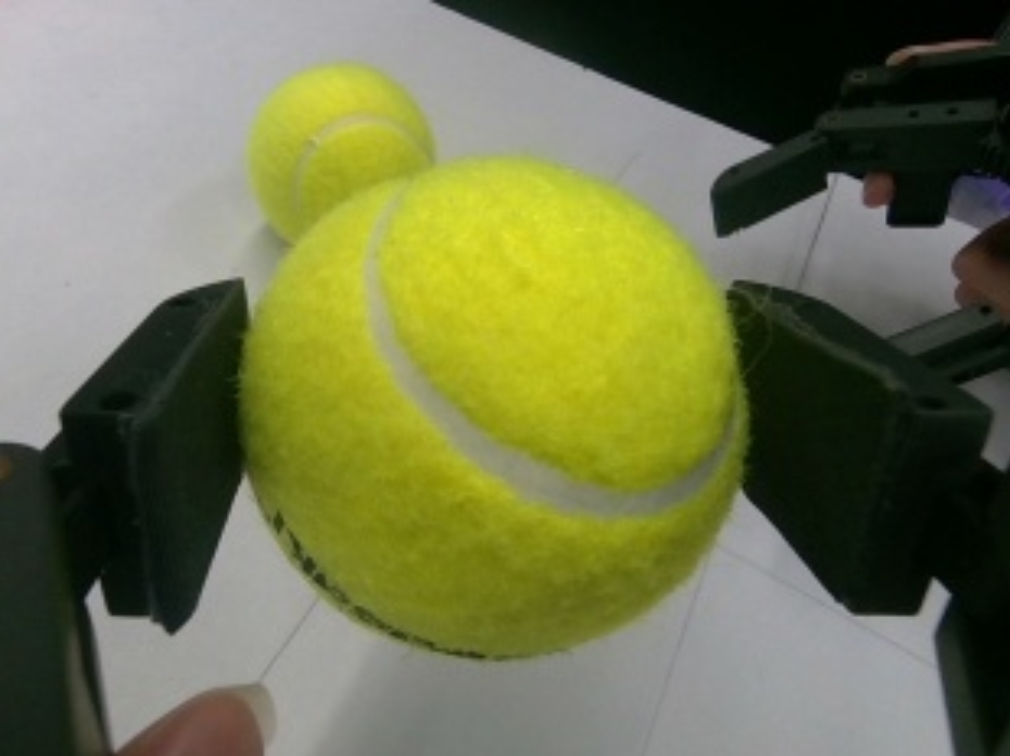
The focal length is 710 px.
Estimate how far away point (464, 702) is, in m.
0.180
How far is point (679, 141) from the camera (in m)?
0.366
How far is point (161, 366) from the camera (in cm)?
7.7
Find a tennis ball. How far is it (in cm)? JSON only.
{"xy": [493, 402], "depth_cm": 6.2}
